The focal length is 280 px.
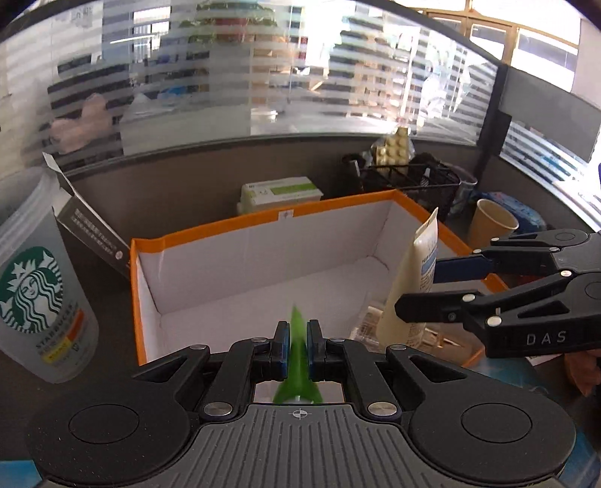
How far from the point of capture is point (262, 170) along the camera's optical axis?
35.5cm

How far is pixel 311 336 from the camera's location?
116 mm

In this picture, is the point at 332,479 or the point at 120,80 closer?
the point at 332,479

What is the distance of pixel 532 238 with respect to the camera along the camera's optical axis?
0.154 metres

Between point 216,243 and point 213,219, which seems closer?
point 216,243

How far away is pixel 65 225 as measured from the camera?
179mm

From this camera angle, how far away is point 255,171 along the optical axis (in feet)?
1.156

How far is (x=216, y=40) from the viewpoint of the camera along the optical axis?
8.90 inches

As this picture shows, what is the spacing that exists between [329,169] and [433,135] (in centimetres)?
23.4

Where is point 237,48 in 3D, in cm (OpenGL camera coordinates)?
(-7.2, 23.5, -24.2)

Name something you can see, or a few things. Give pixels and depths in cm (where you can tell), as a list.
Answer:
- paper cup (490,221): 33.6 cm
- blurred green tube (297,360)
- grey carton (91,228): 20.7 cm
- green-white carton (280,191): 35.2 cm
- orange box (263,221): 25.5 cm

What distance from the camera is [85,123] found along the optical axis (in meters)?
0.216

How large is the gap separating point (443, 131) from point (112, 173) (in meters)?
0.545

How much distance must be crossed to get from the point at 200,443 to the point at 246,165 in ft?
1.111

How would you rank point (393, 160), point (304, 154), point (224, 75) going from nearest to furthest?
point (224, 75), point (304, 154), point (393, 160)

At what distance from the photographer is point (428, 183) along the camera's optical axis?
41.3 cm

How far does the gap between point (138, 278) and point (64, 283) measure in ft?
0.256

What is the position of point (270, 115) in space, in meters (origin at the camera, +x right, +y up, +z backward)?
(-0.039, 0.179, -0.317)
